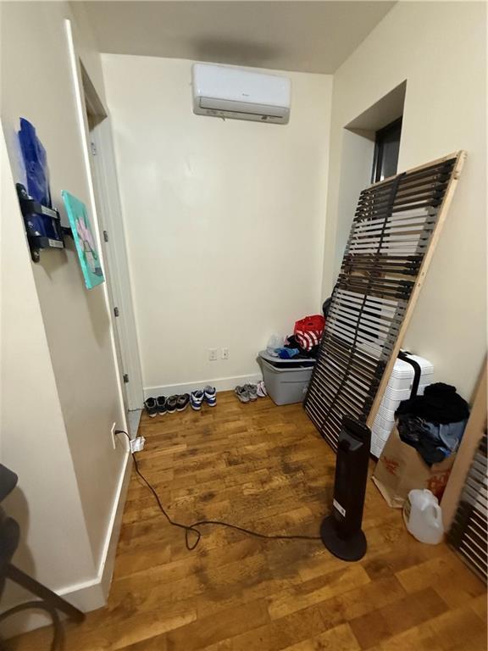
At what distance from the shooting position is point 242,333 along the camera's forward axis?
2.58 meters

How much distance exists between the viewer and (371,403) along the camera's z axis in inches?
64.4

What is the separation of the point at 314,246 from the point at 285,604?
239 centimetres

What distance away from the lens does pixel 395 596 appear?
1093 mm

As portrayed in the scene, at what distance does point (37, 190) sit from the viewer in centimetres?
82

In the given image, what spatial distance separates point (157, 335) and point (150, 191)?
1.15 m

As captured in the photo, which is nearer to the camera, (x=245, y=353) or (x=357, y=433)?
(x=357, y=433)

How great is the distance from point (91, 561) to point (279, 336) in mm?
1994

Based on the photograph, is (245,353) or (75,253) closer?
(75,253)

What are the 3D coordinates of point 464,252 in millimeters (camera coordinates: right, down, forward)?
(1101, -366, 1360)

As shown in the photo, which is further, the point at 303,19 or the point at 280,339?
the point at 280,339

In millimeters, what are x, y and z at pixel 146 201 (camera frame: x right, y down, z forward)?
(-752, -963, 2115)

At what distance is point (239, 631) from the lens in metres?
0.99

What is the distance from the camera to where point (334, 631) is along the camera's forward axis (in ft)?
3.26

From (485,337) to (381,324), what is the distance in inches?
19.7

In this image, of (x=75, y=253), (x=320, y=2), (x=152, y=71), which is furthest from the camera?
(x=152, y=71)

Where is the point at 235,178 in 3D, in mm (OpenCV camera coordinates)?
(-73, -1201, 2229)

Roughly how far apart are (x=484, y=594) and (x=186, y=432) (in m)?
1.74

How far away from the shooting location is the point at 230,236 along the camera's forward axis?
2334mm

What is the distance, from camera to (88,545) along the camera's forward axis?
39.5 inches

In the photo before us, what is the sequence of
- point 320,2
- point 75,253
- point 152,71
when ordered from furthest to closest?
point 152,71 > point 320,2 > point 75,253

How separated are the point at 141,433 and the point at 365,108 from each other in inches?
113

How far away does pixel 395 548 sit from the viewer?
1.26m
